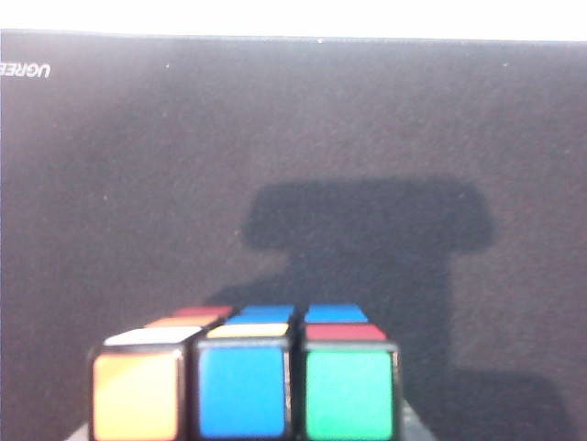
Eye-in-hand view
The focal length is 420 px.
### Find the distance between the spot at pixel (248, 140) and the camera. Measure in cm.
About 16.0 cm

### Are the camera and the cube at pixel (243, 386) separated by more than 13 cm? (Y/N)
N

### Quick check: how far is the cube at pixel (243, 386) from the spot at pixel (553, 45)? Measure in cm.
About 14.7 cm

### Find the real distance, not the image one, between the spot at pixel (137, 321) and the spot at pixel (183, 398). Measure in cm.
About 8.8 cm

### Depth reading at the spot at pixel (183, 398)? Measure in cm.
About 7.5 cm

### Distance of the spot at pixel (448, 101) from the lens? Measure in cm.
About 14.5 cm

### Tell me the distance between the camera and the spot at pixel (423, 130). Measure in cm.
About 14.5 cm

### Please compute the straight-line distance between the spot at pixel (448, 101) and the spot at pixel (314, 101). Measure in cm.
About 4.8 cm

